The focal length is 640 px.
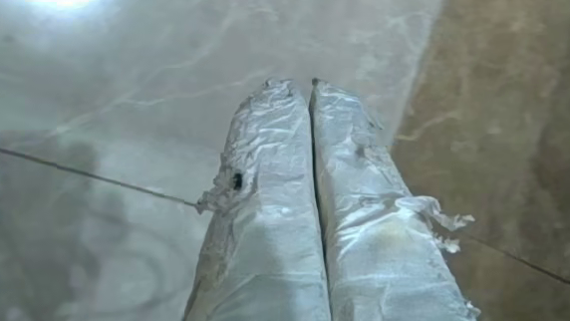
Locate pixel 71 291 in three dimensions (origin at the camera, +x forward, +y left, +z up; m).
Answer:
(0.657, 0.219, -0.134)

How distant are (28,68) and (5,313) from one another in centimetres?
24.6

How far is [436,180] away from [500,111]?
9.8cm

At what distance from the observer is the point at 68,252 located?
0.648 m

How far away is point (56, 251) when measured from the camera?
0.644 meters

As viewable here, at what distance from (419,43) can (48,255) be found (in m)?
0.465

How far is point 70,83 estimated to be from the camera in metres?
0.620

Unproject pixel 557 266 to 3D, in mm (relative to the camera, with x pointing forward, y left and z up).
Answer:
(513, -211, -82)

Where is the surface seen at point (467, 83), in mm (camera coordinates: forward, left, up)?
(667, -186, 79)

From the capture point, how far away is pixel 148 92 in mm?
648

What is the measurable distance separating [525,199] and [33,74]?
46.1 cm

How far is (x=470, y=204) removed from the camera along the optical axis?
24.31 inches

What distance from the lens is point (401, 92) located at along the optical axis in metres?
0.747

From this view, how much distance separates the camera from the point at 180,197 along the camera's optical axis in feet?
2.229

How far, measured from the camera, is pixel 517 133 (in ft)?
1.931

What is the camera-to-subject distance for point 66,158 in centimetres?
63.2

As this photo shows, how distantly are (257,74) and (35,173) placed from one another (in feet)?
0.822

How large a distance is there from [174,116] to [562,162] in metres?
0.364

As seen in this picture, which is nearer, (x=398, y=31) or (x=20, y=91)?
(x=20, y=91)
